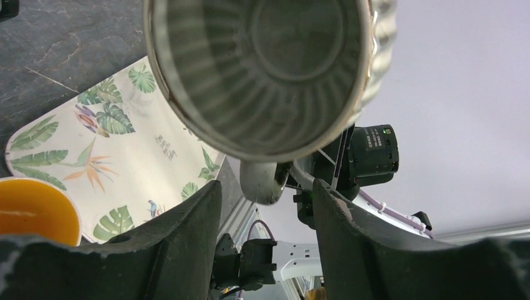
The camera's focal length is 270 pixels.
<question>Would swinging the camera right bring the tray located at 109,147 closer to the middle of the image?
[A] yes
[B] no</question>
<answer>[B] no</answer>
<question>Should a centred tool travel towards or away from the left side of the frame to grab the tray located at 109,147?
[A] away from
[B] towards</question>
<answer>[B] towards</answer>
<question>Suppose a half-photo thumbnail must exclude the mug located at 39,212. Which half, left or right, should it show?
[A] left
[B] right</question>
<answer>[B] right</answer>
